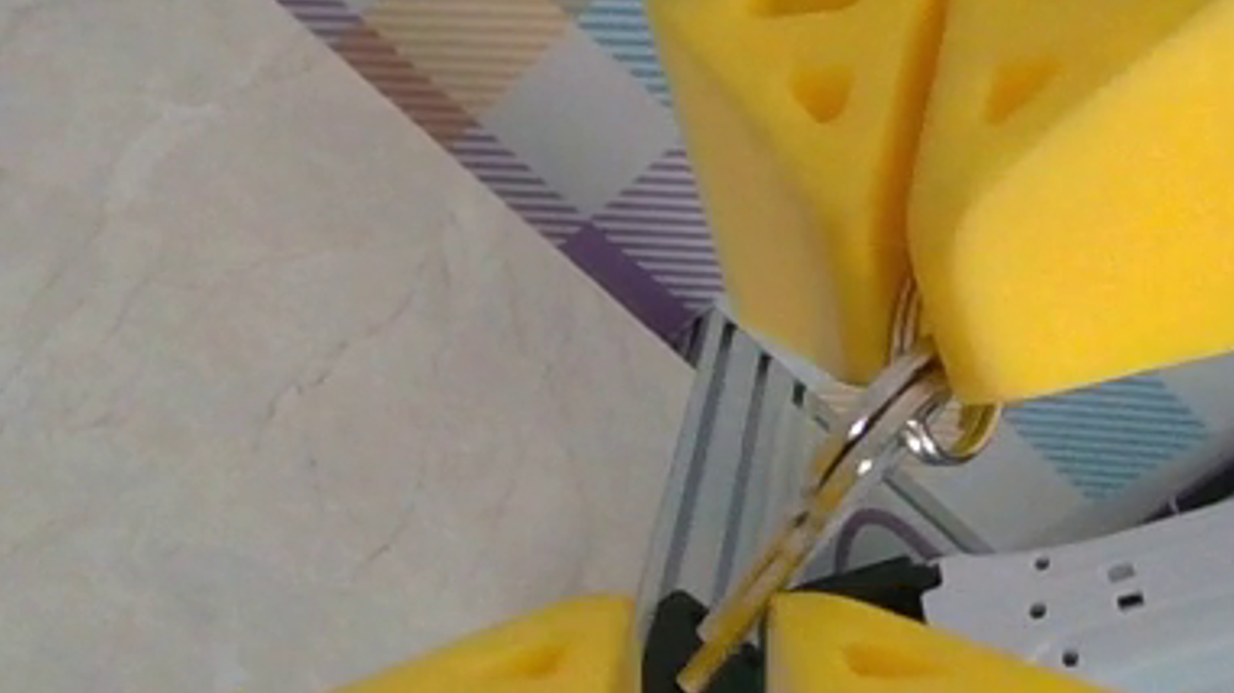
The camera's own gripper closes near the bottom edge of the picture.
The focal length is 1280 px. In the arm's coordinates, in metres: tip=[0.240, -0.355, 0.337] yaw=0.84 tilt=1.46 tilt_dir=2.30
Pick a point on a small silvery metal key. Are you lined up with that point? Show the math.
Small silvery metal key: at (866, 442)
Spot straight below the gripper: (704, 660)
Error right in the image: about -0.003 m
Error up in the image: about 0.006 m
Image right, in the arm's axes = (cos(yaw), sin(yaw)) = (cos(0.84), sin(0.84)) = (0.667, 0.745)
Image up, in the arm's axes = (-sin(yaw), cos(yaw)) = (-0.745, 0.667)
Move = error right * image right + error up * image up = -0.003 * (0.667, 0.745) + 0.006 * (-0.745, 0.667) = (-0.006, 0.002) m
New position = tip + move = (0.240, -0.355) + (-0.006, 0.002) = (0.234, -0.353) m
Distance to move = sqrt((-0.006)^2 + 0.002^2) = 0.006 m
Lined up (within 0.02 m)? 0.006 < 0.02, so yes
